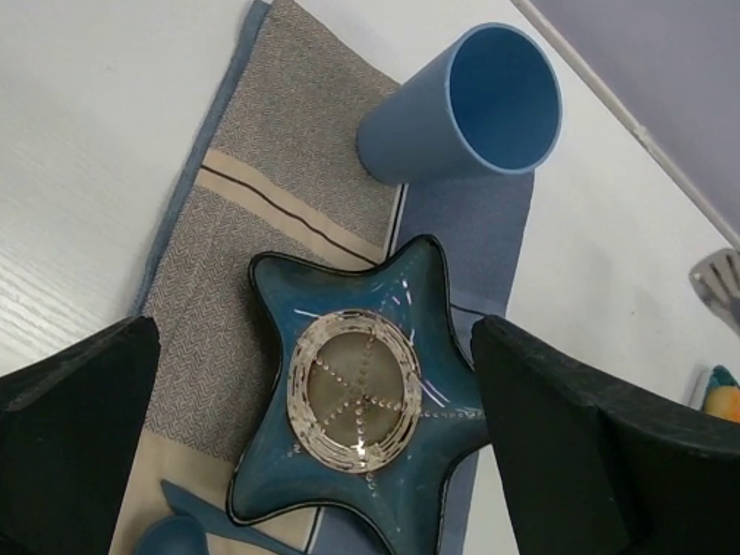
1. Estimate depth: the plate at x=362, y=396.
376mm.
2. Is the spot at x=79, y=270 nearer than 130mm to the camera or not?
No.
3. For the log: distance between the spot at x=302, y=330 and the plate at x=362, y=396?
61mm.
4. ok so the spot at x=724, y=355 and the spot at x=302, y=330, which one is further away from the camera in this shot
The spot at x=724, y=355.
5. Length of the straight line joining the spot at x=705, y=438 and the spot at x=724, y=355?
680mm.
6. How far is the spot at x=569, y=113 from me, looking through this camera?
581mm.
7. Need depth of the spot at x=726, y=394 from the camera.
582mm.
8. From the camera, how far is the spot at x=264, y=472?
314mm.
